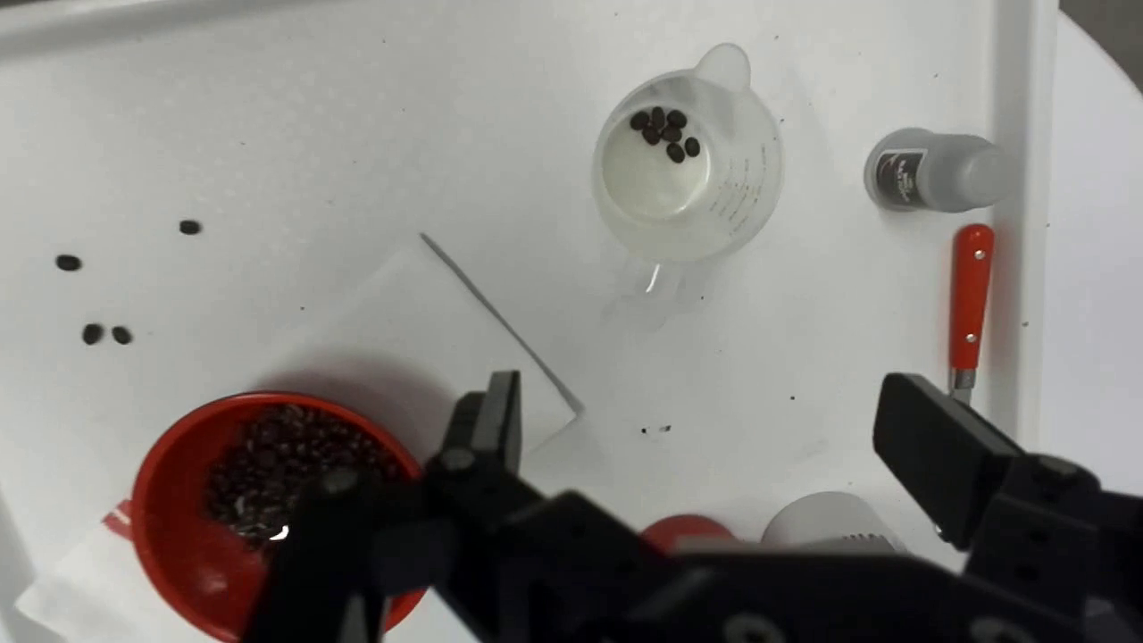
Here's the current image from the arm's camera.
How wide should I open the fingers to get around the jug in meters? -> Approximately 0.103m
Estimate the distance between the camera and the red bowl. Report lengths in meters. -> Approximately 0.350m
What depth would a depth sensor at the camera report for the red-handled knife in meters? -> Approximately 0.373m
what depth is the jug at
Report lengths in meters. -> Approximately 0.353m
